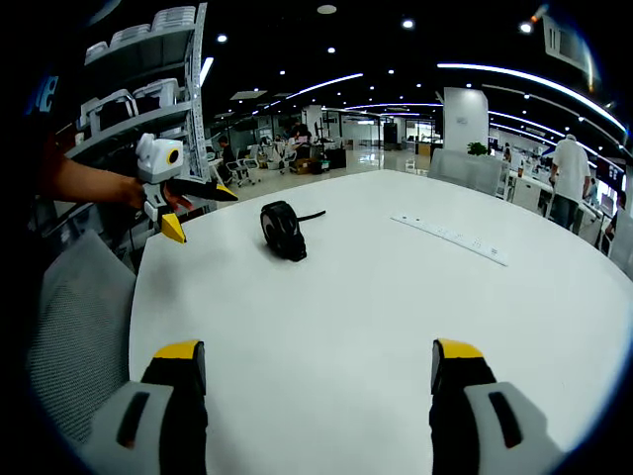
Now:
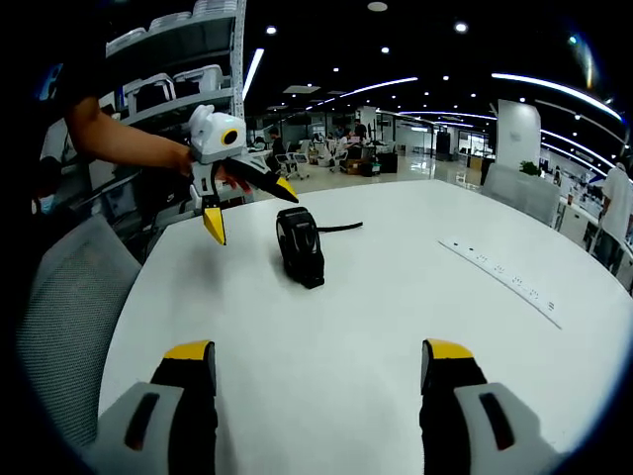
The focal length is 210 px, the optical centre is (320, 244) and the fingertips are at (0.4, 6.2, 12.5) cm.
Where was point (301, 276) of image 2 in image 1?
[288, 253]
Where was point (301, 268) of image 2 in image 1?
[287, 247]
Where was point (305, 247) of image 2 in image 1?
[289, 229]
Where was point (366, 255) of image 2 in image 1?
[334, 239]
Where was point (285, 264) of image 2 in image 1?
[271, 248]
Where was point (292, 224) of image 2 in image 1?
[277, 213]
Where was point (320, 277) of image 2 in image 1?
[304, 251]
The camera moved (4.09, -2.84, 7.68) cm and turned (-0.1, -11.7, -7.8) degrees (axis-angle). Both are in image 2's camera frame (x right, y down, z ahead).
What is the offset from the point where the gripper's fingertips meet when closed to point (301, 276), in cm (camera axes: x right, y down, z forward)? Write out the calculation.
Match in image 1: (288, 253)
Lens distortion: small
With the camera's turn undone = (288, 253) rotated by (0.1, 11.7, 7.8) degrees = (330, 251)
Shift in x = 330 - 301 = 29 px
Pixels from centre = 330 - 320 = 10 px
Depth = (focal length * move right - pixels from centre * move ahead) / shift = (210 * 4.09 - 10 * 7.68) / 29 = (858.9 - 76.8) / 29 = 782.1 / 29 = 27.0 cm
Right of the camera = (x - centre x) * depth / focal length = (301 - 320) * 27.0 / 210 = -2.4 cm
Down from the camera = (y - centre y) * depth / focal length = (276 - 244) * 27.0 / 210 = 4.1 cm
Offset = (right, down, depth) - fingertips = (-2.4, 4.1, 27.0) - (0.4, 6.2, 12.5) = (-2.8, -2.1, 14.5) cm
Between the fingers? no
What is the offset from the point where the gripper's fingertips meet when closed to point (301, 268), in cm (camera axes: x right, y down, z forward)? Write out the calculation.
Match in image 1: (287, 247)
Lens distortion: small
With the camera's turn undone = (287, 247) rotated by (0.1, 11.7, 7.8) degrees = (330, 245)
Shift in x = 330 - 301 = 29 px
Pixels from centre = 330 - 320 = 10 px
Depth = (focal length * move right - pixels from centre * move ahead) / shift = (210 * 4.09 - 10 * 7.68) / 29 = (858.9 - 76.8) / 29 = 782.1 / 29 = 27.0 cm
Right of the camera = (x - centre x) * depth / focal length = (301 - 320) * 27.0 / 210 = -2.4 cm
Down from the camera = (y - centre y) * depth / focal length = (268 - 244) * 27.0 / 210 = 3.1 cm
Offset = (right, down, depth) - fingertips = (-2.4, 3.1, 27.0) - (0.4, 6.2, 12.5) = (-2.8, -3.1, 14.5) cm
Between the fingers? no
